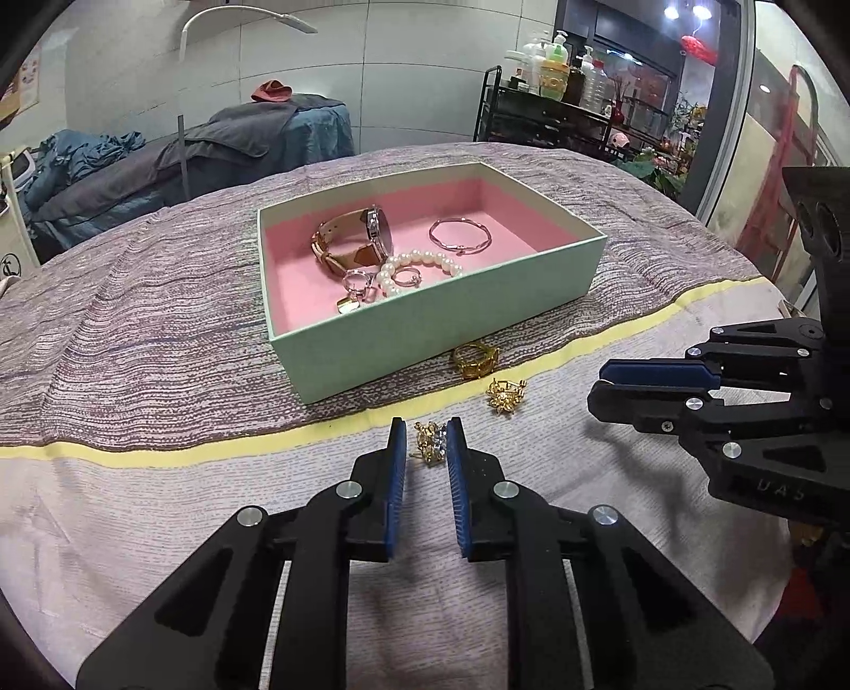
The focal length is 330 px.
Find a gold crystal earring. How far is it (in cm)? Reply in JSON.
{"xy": [429, 442], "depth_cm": 14.0}
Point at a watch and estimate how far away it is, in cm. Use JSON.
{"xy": [356, 236], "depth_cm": 25.9}
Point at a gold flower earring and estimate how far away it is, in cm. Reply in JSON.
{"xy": [505, 396], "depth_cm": 15.6}
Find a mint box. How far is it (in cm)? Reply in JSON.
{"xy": [425, 324], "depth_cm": 15.5}
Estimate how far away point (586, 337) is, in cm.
18.5
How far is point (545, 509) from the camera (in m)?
0.07
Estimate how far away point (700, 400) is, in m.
0.09
